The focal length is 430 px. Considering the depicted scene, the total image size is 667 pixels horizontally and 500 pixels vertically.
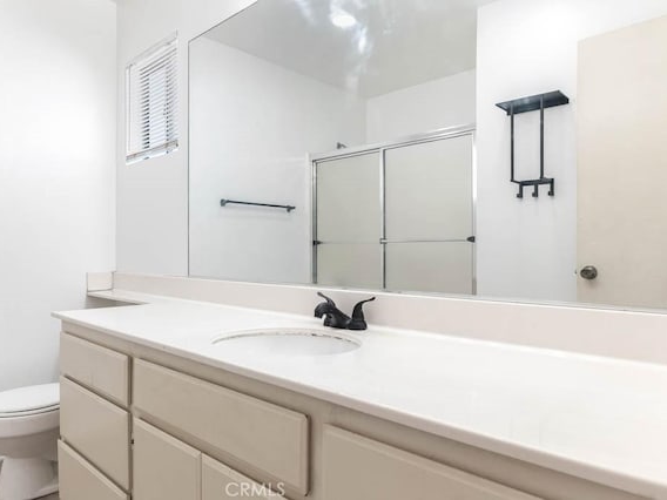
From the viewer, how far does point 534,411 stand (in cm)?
63

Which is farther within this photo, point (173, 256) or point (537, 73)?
point (173, 256)

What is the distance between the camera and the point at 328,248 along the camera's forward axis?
1.77 m

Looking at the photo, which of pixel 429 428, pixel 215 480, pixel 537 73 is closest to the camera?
pixel 429 428

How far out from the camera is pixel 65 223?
2.46 meters

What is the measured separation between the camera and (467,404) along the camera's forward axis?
657mm

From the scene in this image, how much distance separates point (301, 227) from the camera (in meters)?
1.89

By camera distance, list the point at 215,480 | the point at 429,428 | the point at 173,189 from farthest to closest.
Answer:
the point at 173,189
the point at 215,480
the point at 429,428

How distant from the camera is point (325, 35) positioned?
1.83 m

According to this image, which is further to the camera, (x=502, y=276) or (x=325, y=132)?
(x=325, y=132)

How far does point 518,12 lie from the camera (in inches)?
48.1

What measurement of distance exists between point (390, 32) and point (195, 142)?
3.56 ft

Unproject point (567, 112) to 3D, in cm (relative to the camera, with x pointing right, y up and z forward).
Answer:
(61, 36, 113)

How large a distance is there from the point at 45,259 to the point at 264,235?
135 cm

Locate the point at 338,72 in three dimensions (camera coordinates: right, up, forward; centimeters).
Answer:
(2, 75, 183)

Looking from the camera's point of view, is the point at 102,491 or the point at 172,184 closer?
the point at 102,491

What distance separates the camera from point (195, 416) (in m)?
1.00

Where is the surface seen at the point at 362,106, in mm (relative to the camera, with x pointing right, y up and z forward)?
(114, 573, 1729)

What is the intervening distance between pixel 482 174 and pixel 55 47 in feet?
8.08

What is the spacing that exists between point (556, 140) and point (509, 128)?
0.48 ft

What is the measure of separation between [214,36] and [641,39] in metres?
1.76

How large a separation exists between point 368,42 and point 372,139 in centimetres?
39

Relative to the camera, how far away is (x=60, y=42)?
8.01 ft
